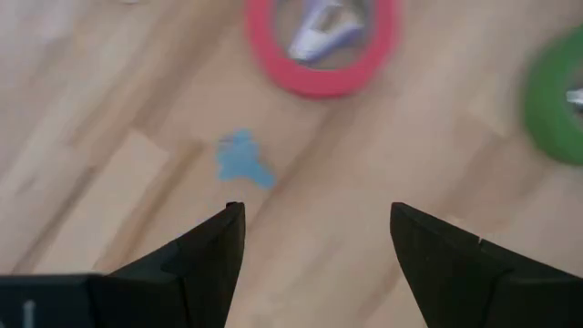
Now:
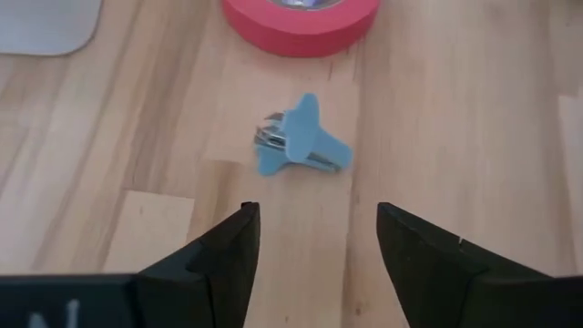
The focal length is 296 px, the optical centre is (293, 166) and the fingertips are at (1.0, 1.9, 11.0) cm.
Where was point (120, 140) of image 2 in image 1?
[137, 90]
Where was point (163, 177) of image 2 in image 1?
[156, 130]
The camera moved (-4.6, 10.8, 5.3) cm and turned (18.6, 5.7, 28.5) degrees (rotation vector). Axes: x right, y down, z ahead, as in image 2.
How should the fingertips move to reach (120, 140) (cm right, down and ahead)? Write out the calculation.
In image 1: (137, 90)
Lens distortion: small
Without the rotation = (137, 90) rotated by (-18.6, -5.7, -28.5) degrees = (101, 279)
Shift in y = 279 - 140 = 139 px
Pixels from centre = 279 - 166 = 113 px
Depth = (focal length * move down - pixels from centre * move ahead) / shift = (296 * 10.8 - 113 * 5.3) / 139 = (3196.8 - 598.9) / 139 = 2597.9 / 139 = 18.7 cm
Right of the camera ~ -11.1 cm
Down from the camera ~ -1.6 cm
From the fingertips = (right, down, depth) - fingertips = (-11.1, -1.6, 18.7) - (1.0, 1.9, 11.0) = (-12.1, -3.5, 7.7) cm
Between the fingers? no
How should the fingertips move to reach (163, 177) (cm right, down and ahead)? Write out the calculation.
In image 1: (156, 130)
Lens distortion: small
Without the rotation = (156, 130) rotated by (-18.6, -5.7, -28.5) degrees = (135, 310)
Shift in y = 310 - 177 = 133 px
Pixels from centre = 310 - 166 = 144 px
Depth = (focal length * move down - pixels from centre * move ahead) / shift = (296 * 10.8 - 144 * 5.3) / 133 = (3196.8 - 763.2) / 133 = 2433.6 / 133 = 18.3 cm
Right of the camera = (x - centre x) * depth / focal length = (163 - 293) * 18.3 / 296 = -8.0 cm
Down from the camera = (y - centre y) * depth / focal length = (177 - 166) * 18.3 / 296 = 0.7 cm
From the fingertips = (right, down, depth) - fingertips = (-8.0, 0.7, 18.3) - (1.0, 1.9, 11.0) = (-9.0, -1.2, 7.3) cm
Between the fingers? no
